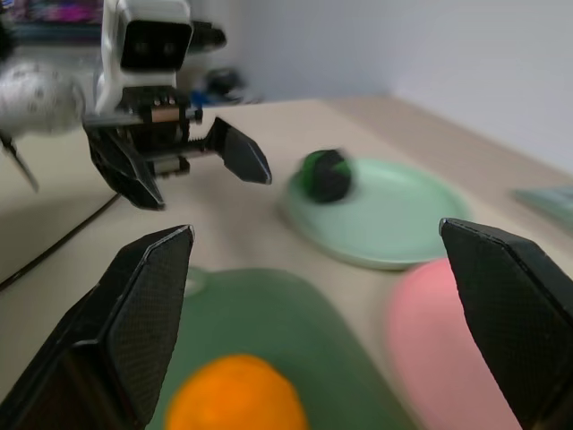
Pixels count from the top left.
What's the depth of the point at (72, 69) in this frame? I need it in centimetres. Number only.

27.4

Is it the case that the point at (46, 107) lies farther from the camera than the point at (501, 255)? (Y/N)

Y

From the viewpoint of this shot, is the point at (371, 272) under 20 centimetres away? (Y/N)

N

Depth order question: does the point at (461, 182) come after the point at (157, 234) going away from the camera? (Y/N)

Y

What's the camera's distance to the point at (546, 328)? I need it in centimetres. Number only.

6.2

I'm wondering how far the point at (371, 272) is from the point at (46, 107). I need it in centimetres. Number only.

29.9

